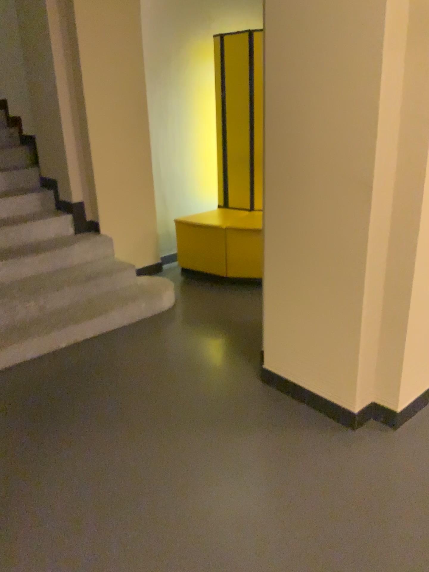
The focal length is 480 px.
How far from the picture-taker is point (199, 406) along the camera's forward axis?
7.73 ft

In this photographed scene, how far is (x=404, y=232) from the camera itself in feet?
6.24

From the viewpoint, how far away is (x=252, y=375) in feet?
8.54

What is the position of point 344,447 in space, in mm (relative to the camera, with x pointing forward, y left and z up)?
(2035, -555, -711)

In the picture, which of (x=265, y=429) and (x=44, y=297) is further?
(x=44, y=297)

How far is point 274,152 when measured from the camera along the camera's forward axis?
2080 mm

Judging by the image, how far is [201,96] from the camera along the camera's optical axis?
4.25 metres

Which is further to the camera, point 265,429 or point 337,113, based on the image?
point 265,429

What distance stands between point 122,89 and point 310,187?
2279mm

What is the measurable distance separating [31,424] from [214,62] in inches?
126

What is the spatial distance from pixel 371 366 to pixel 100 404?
4.32ft

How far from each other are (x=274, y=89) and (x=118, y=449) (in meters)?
1.68

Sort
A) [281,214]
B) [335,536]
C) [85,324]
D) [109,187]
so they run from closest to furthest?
[335,536] < [281,214] < [85,324] < [109,187]

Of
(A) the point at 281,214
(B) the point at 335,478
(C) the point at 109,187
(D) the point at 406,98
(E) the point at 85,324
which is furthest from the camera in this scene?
(C) the point at 109,187

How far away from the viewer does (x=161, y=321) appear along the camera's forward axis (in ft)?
10.8

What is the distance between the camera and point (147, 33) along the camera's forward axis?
12.6 ft

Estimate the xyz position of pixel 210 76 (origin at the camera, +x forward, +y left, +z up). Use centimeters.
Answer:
(414, 3, 176)

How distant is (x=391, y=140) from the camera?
1794mm

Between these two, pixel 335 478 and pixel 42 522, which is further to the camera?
pixel 335 478

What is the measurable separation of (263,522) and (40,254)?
8.33 feet

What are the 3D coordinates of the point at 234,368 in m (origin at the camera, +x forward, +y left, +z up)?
(2.68, -0.12, -0.50)

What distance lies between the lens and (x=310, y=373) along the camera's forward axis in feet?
7.45

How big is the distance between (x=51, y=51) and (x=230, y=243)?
1945 millimetres
